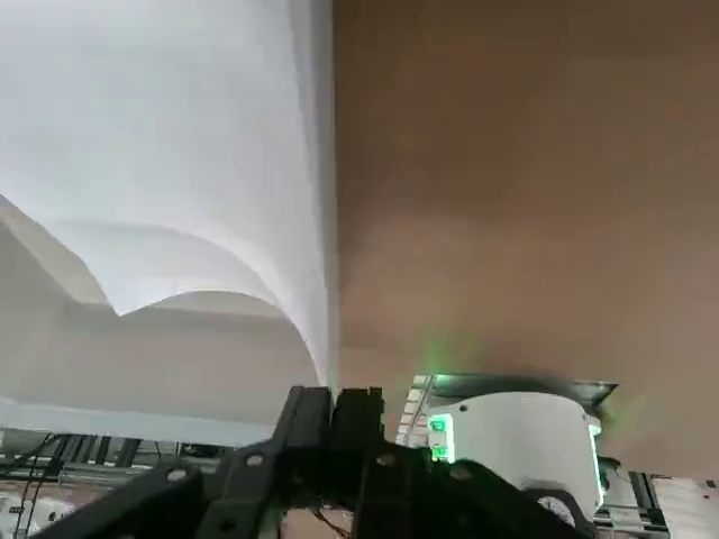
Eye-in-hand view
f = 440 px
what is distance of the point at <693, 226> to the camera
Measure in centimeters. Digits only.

25.0

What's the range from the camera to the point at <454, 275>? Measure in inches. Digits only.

11.8

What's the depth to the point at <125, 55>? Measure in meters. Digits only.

0.188

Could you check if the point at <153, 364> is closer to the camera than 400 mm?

Yep.

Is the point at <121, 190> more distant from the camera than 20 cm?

Yep.

